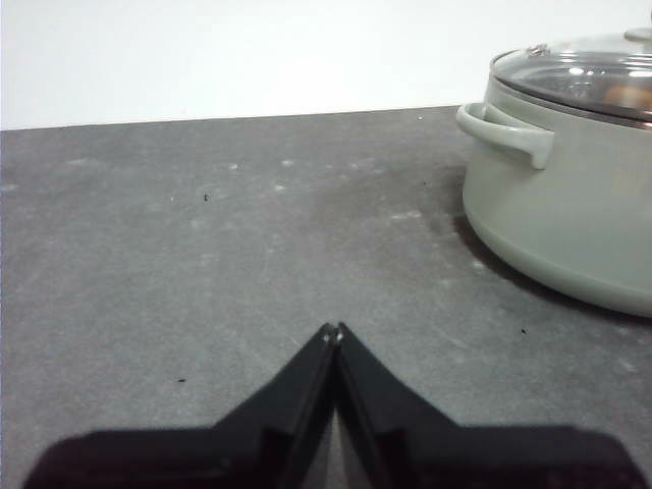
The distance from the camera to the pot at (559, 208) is 0.295 metres.
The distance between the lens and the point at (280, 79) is 0.710 metres.
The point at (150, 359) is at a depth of 0.289 metres.
